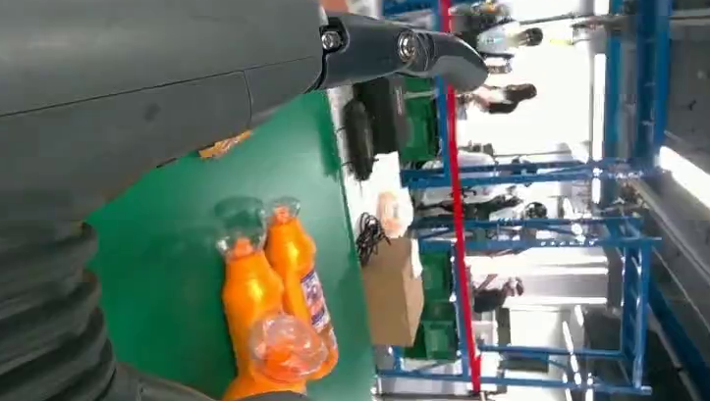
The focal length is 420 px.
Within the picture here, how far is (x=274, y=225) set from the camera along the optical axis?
565mm

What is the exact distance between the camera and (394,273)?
963mm

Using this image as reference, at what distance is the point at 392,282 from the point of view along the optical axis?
967 mm

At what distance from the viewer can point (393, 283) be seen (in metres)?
0.968

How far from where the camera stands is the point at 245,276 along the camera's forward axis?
483 millimetres
